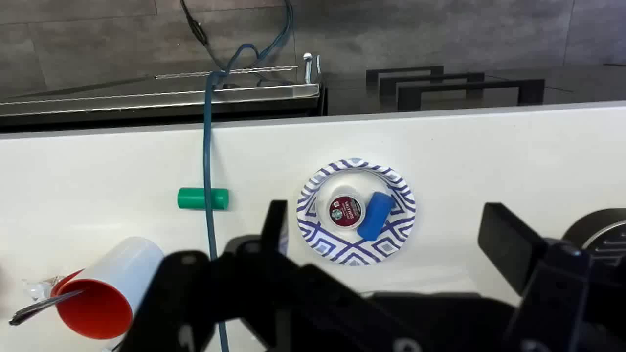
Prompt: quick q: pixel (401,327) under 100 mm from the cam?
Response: yes

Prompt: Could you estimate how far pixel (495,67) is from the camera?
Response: 1303 mm

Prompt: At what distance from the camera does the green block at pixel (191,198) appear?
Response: 472 mm

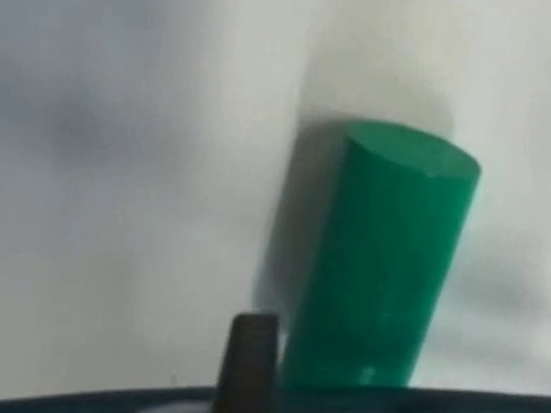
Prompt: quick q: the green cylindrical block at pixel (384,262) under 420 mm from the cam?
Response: yes

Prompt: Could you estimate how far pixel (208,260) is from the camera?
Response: 229 mm

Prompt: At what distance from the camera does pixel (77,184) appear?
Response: 228 mm

